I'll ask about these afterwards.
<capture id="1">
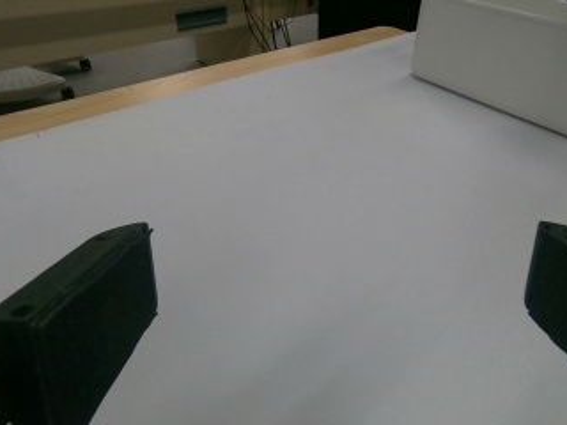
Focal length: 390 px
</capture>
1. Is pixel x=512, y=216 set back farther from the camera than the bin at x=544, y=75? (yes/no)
No
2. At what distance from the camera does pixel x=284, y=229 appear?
10 inches
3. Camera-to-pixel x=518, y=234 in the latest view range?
10 inches
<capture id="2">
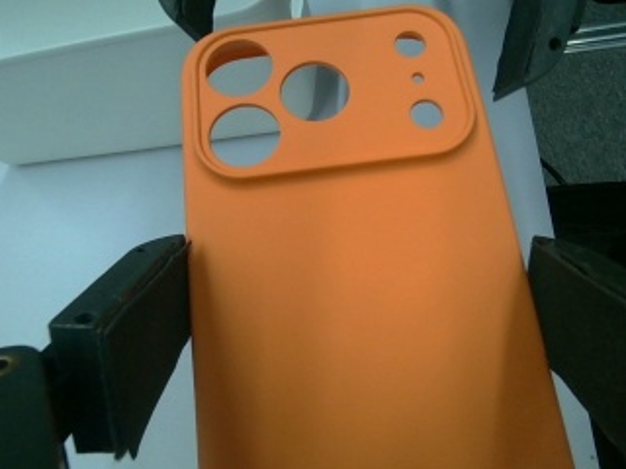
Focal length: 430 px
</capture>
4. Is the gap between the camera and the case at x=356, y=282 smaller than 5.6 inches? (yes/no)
Yes
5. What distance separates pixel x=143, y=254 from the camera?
3 inches
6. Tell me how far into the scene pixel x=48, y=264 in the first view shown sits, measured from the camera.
9 inches
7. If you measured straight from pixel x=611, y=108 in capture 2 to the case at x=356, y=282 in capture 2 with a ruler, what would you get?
46 inches
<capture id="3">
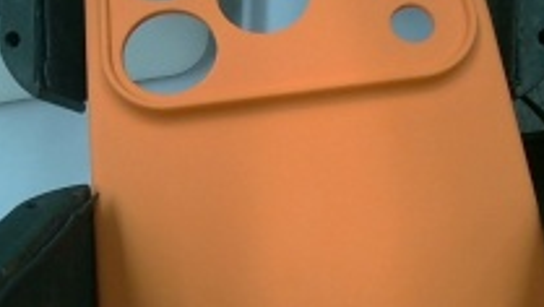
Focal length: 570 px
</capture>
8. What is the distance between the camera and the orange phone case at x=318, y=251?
3 inches
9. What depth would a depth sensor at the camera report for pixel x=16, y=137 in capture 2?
12 inches
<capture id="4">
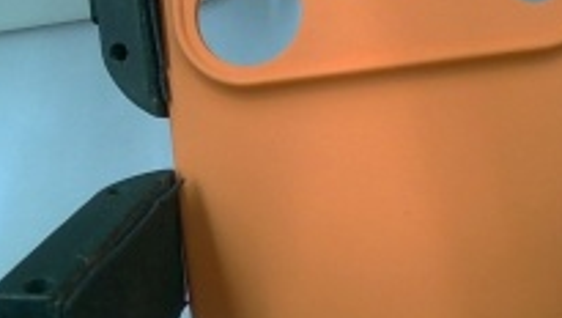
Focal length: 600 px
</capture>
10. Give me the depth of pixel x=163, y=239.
4 inches
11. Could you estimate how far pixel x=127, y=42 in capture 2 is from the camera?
9 inches
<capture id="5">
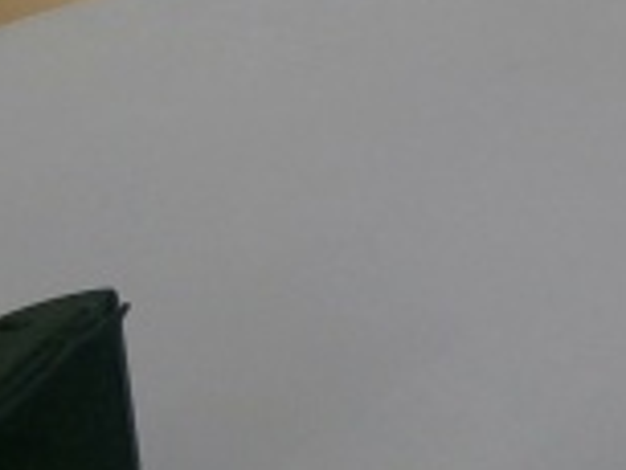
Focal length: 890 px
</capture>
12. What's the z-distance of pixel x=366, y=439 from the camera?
8 inches
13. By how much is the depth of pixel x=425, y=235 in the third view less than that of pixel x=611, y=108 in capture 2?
36 inches
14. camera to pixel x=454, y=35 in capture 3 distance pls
4 inches
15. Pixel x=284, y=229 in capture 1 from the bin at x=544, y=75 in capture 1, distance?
12 inches
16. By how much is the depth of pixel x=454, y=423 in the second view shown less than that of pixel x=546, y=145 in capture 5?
8 inches
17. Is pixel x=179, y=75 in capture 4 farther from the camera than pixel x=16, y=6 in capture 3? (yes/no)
No
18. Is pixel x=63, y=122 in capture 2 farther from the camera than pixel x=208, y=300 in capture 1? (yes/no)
Yes
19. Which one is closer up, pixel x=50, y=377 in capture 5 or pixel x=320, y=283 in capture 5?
Pixel x=50, y=377 in capture 5
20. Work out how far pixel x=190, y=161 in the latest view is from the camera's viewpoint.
12 inches
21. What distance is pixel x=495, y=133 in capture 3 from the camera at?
4 inches
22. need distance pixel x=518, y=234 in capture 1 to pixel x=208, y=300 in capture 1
8 inches
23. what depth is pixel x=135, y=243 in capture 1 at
3 inches
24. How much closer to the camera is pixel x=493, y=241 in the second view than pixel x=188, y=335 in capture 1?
4 inches
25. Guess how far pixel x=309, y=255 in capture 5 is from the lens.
10 inches
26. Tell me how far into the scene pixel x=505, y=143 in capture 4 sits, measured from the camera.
3 inches
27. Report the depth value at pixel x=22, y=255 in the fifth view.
11 inches
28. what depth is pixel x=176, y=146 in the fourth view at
4 inches
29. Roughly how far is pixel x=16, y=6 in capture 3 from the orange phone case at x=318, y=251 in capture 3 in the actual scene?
3 inches
